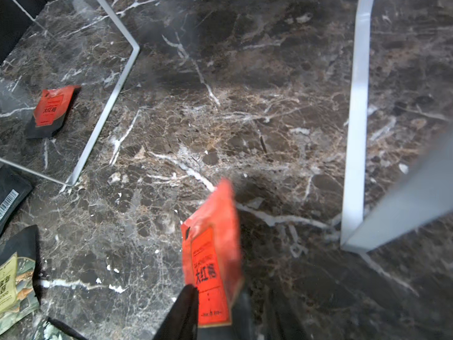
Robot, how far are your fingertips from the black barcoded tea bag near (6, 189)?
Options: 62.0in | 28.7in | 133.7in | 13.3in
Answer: 13.3in
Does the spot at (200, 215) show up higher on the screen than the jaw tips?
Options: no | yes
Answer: yes
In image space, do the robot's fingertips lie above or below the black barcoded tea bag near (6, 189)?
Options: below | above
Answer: below
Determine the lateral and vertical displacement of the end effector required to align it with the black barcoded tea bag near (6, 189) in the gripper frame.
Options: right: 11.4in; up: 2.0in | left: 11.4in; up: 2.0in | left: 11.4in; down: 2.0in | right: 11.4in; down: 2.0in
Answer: left: 11.4in; down: 2.0in
